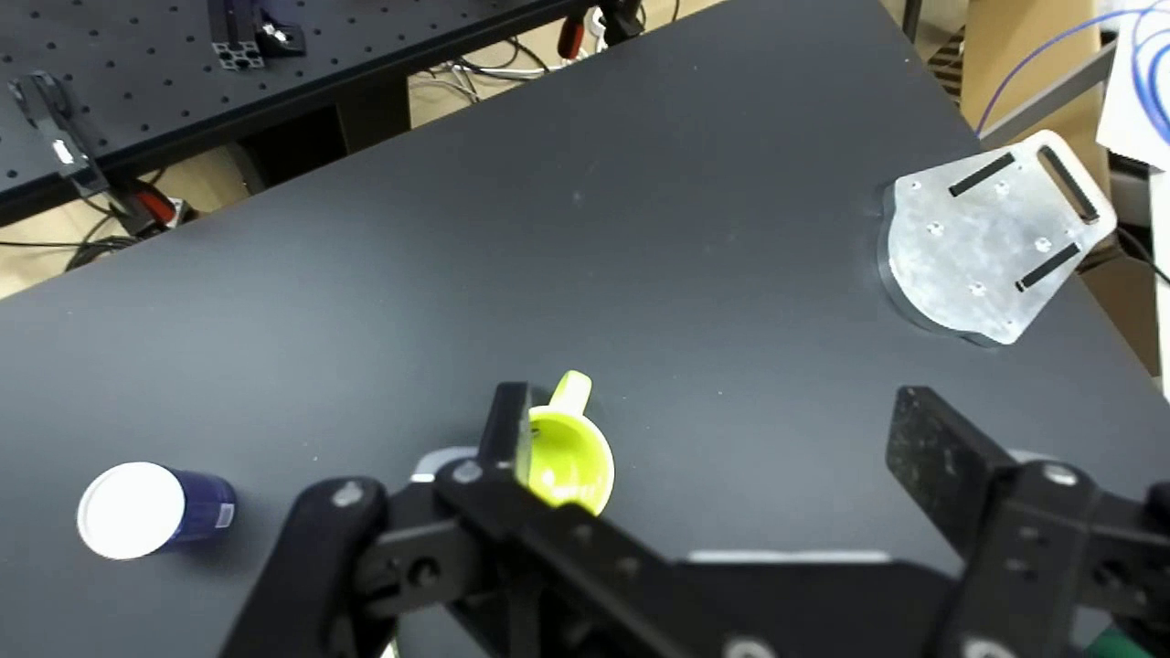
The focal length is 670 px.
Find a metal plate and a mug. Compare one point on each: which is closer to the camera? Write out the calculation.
Metal plate: at (987, 238), depth ≈ 66.1 cm
Mug: at (585, 461), depth ≈ 49.3 cm
Compare the depths: 49.3 < 66.1
Closer: mug
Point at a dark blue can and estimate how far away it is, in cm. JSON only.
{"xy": [156, 510], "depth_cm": 37.6}
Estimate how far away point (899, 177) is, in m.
0.658
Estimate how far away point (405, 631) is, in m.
0.481
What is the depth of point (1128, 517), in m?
0.112
